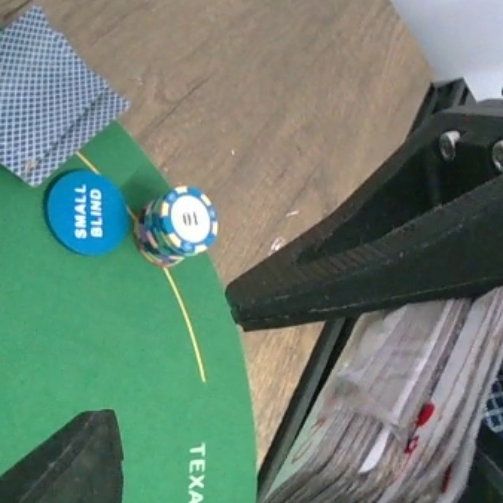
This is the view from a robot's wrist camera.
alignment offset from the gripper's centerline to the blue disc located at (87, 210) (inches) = left by 4.1, down by 2.2
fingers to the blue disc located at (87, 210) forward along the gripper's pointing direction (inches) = 9.0
